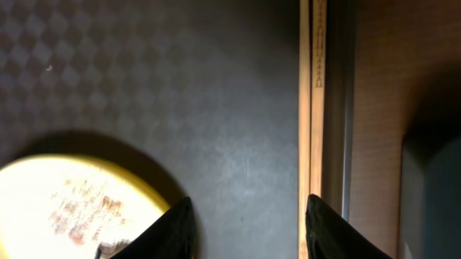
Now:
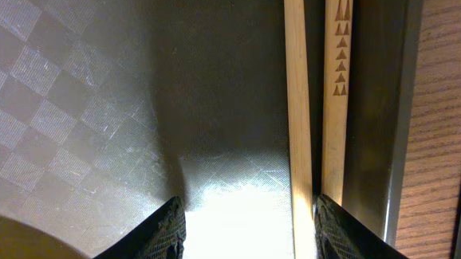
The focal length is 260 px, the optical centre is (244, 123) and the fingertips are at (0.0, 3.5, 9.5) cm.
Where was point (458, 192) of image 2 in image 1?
[399, 155]
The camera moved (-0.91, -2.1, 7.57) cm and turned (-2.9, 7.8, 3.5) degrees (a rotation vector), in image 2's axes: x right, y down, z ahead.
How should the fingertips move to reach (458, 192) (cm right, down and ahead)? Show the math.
Same point in image 1: (399, 155)
Lens distortion: small
Corrected for the turn = (399, 155) rotated by (2.9, -7.8, -3.5) degrees = (355, 132)
Disparity in x = 355 - 458 = -103 px
Pixels from centre = 355 - 244 = 111 px
Depth = (focal length * move right - pixels from centre * move ahead) / disparity = (260 * (-0.91) - 111 * 7.57) / (-103) = (-236.6 - 840.27) / (-103) = -1076.87 / (-103) = 10.5 cm
Right of the camera = (x - centre x) * depth / focal length = (458 - 244) * 10.5 / 260 = 8.6 cm
Down from the camera = (y - centre y) * depth / focal length = (192 - 123) * 10.5 / 260 = 2.8 cm
Offset = (right, down, depth) - fingertips = (8.6, 2.8, 10.5) - (0.0, 3.5, 9.5) = (8.6, -0.7, 1.0) cm
Between the fingers? no
